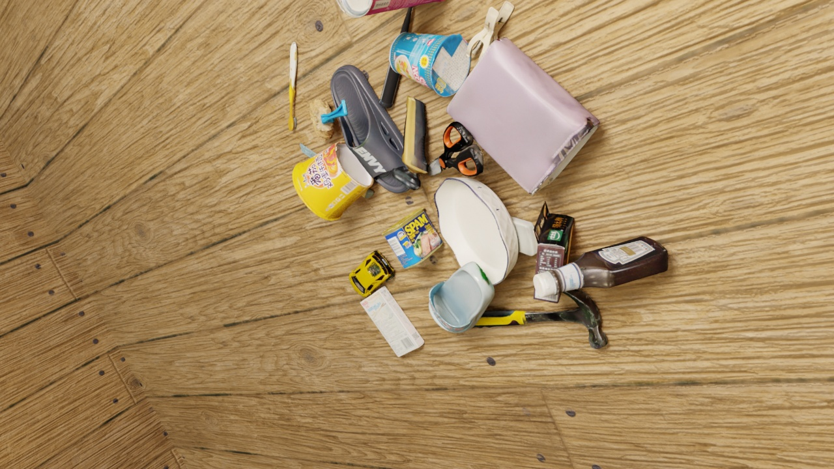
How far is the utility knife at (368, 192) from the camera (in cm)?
127.3
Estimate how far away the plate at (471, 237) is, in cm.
104.6
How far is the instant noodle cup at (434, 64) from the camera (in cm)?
98.3
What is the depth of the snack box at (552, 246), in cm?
96.6
